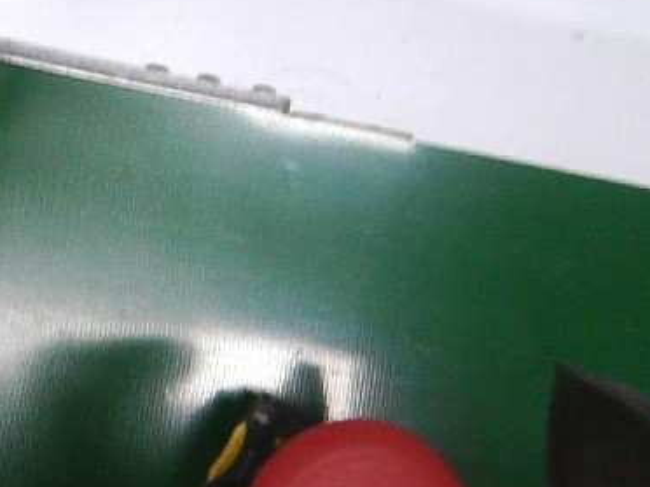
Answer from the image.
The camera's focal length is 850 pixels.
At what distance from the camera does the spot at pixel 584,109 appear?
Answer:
~30.9cm
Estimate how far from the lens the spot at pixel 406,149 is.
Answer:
~21.9cm
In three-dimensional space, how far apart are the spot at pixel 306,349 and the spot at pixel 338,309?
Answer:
~1.3cm
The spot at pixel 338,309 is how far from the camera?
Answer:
~21.1cm
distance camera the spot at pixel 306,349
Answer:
~20.8cm
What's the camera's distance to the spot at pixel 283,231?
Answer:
~21.1cm
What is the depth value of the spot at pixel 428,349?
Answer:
~21.4cm
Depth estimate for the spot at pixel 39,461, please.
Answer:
~19.2cm
